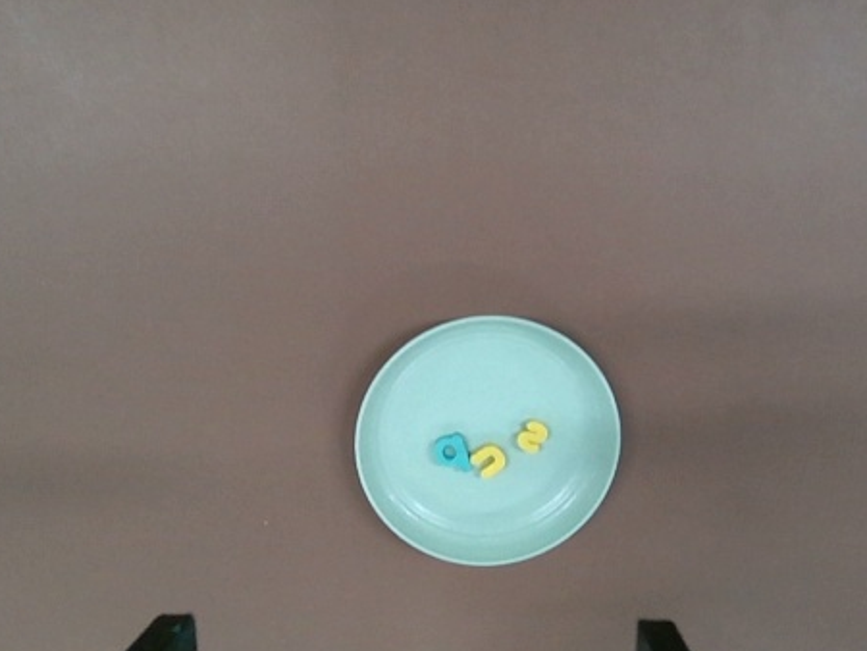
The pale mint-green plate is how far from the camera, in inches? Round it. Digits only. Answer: 22
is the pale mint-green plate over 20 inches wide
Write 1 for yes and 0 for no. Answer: 0
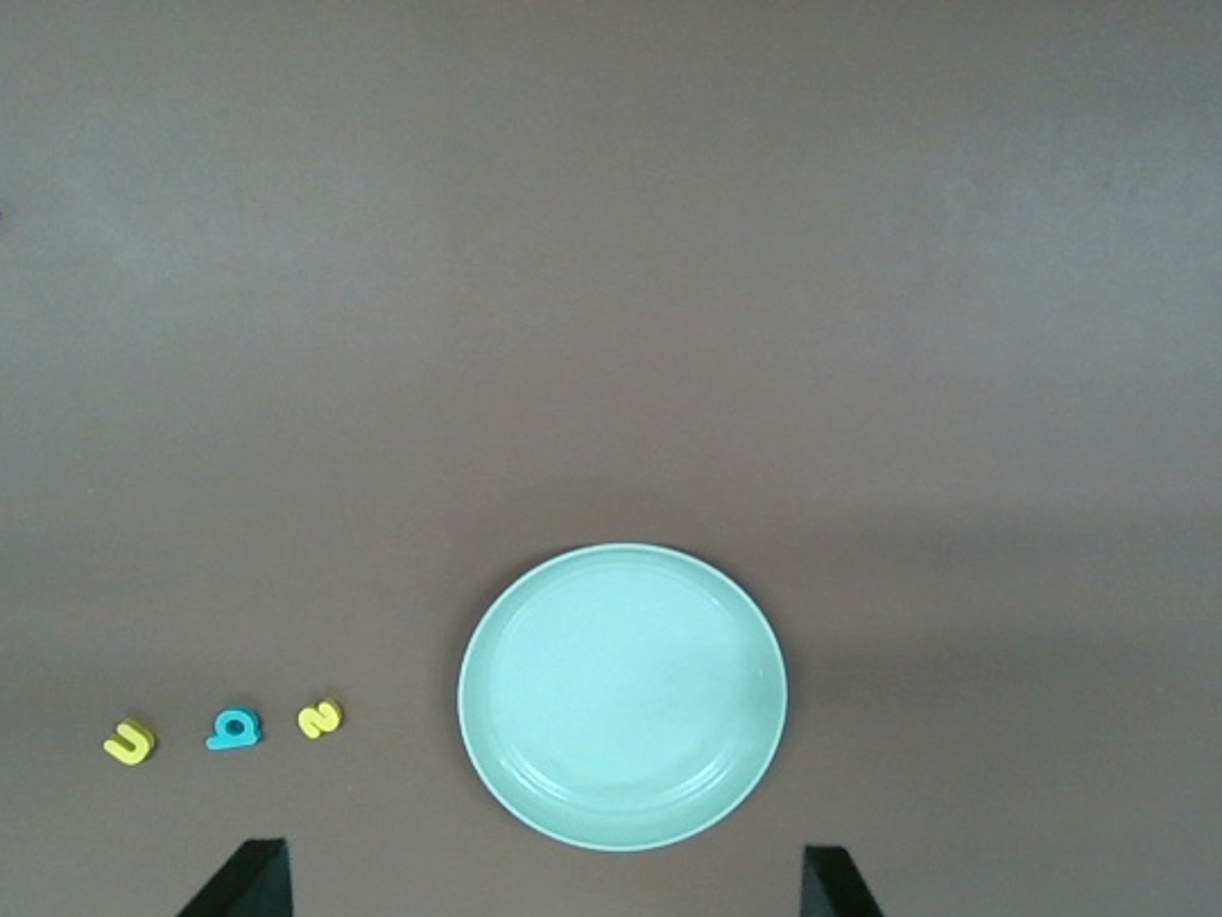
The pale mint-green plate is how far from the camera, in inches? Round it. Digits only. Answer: 22
